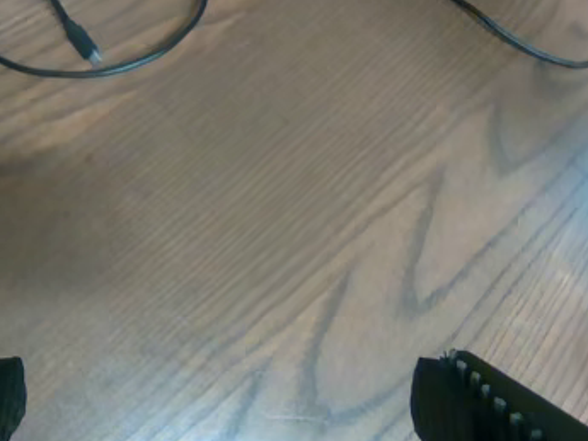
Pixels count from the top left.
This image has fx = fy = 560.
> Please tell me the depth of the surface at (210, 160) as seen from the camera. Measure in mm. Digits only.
357
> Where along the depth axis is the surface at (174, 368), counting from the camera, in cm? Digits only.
31.3
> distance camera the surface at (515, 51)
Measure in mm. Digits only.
481
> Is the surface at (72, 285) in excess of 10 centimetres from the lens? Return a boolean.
True
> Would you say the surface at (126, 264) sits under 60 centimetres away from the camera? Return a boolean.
True
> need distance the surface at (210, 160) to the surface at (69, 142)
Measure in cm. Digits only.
9.0
